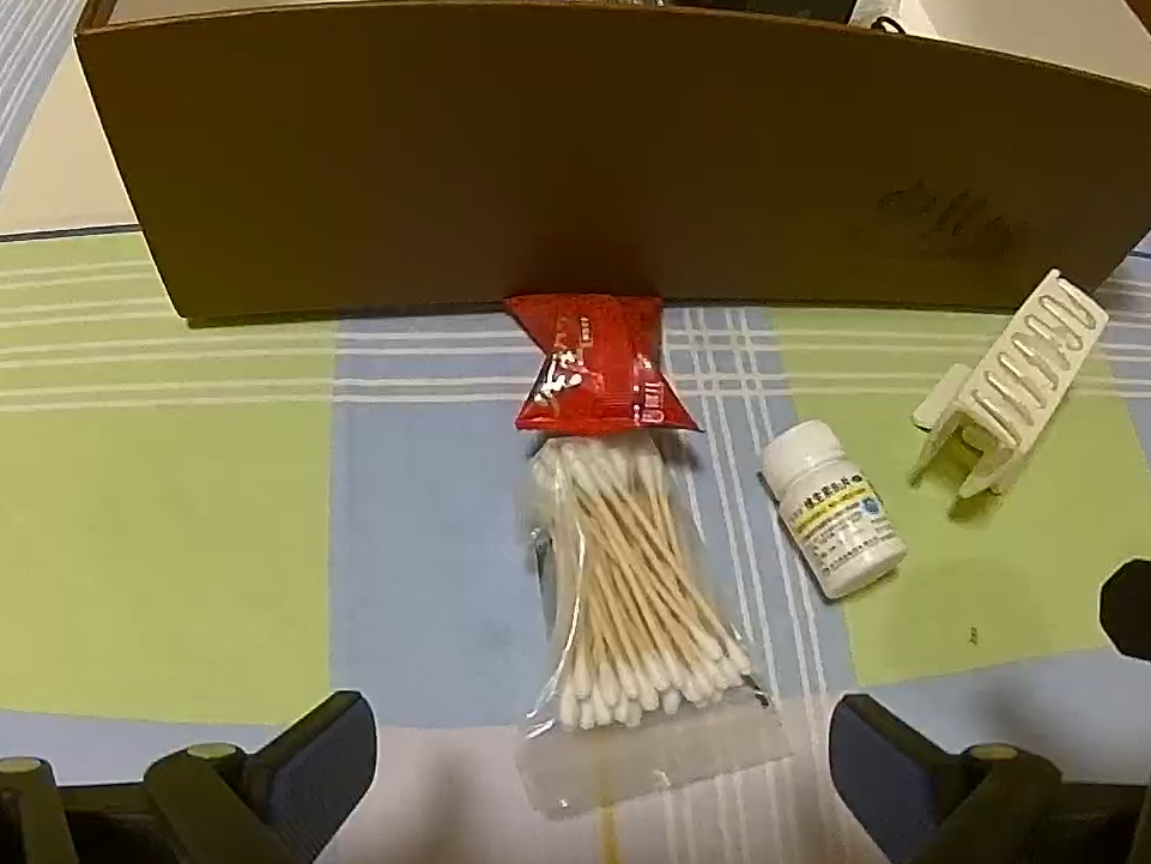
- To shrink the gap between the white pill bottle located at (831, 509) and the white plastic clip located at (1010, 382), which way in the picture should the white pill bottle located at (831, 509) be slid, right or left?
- right
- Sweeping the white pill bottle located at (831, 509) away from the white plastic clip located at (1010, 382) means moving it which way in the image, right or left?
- left
